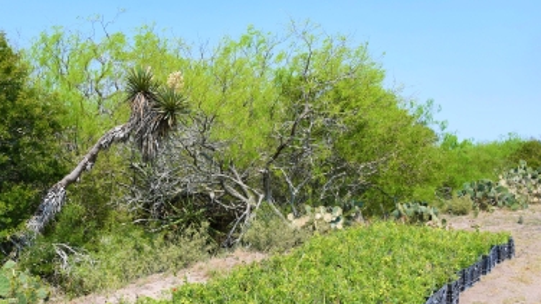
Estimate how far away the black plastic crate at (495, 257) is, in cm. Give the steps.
Opposite edges: (494, 245), (494, 267)
True size: about 38.4 cm
Size in the image = 267 - 245 = 22 px
Focal length: about 650 px
Depth = focal length * true size / size in the image = 650 * 38.4 / 22 = 1134.5 cm
